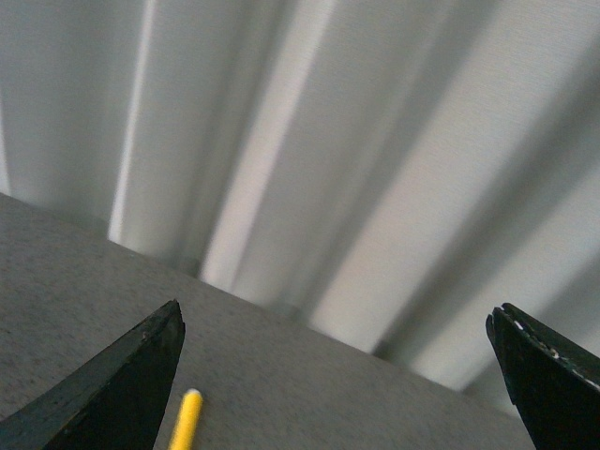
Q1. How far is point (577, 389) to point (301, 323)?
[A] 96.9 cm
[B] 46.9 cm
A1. B

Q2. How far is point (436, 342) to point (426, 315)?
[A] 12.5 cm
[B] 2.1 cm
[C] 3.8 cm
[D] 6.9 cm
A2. C

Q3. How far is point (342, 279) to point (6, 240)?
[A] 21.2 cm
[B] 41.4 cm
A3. B

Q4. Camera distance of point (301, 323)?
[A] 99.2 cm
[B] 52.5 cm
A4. B

